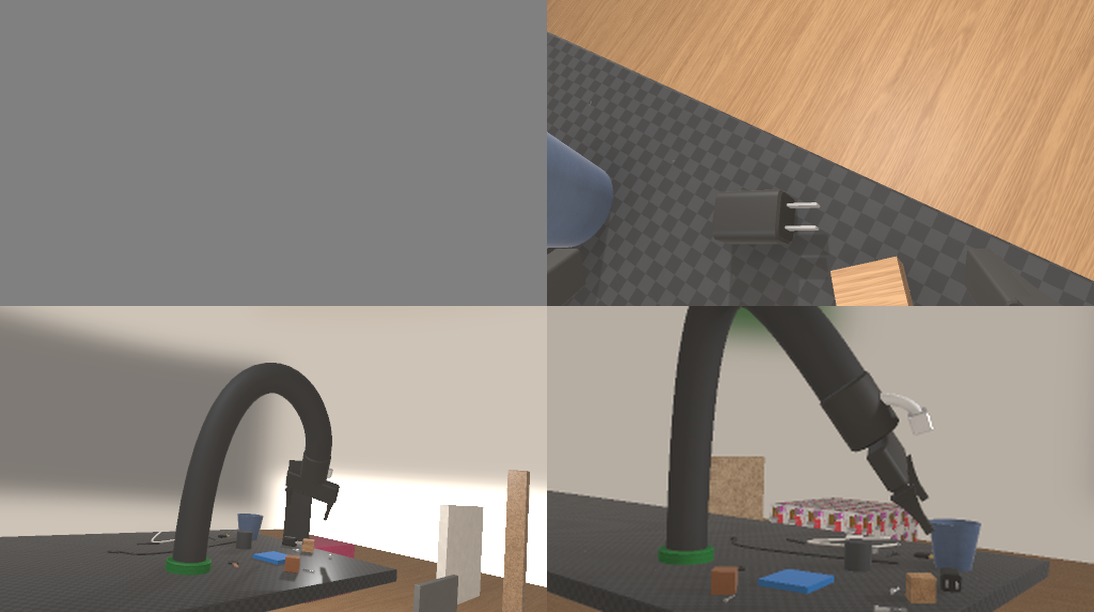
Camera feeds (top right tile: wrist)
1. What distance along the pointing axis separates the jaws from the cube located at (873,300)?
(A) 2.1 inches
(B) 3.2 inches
(A) 2.1 inches
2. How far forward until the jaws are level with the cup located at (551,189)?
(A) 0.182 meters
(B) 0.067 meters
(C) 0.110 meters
(C) 0.110 meters
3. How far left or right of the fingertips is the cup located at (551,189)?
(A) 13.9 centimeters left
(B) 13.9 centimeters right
(A) 13.9 centimeters left
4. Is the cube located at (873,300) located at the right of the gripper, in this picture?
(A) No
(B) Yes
(B) Yes
